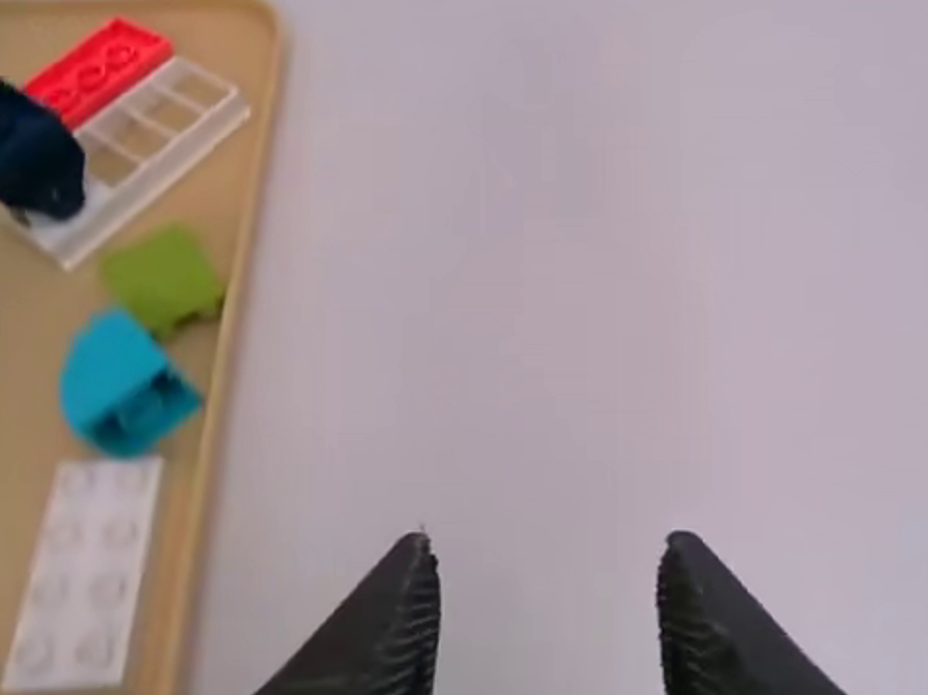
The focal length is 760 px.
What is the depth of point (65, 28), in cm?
34.8
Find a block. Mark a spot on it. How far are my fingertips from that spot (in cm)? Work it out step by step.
Where the fingertips would meet: pixel (544, 575), depth ≈ 9.5 cm
Block: pixel (164, 282), depth ≈ 25.2 cm
Forward = object depth - fingertip depth = 25.2 - 9.5 = 15.7 cm
Right of the fingertips ≈ -12.7 cm
Down from the fingertips ≈ -4.1 cm
Straight-line distance = sqrt(forward^2 + right^2 + down^2) = sqrt(15.7^2 + (-12.7)^2 + (-4.1)^2) = 20.6 cm
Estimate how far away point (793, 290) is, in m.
0.278
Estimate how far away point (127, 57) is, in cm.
31.3
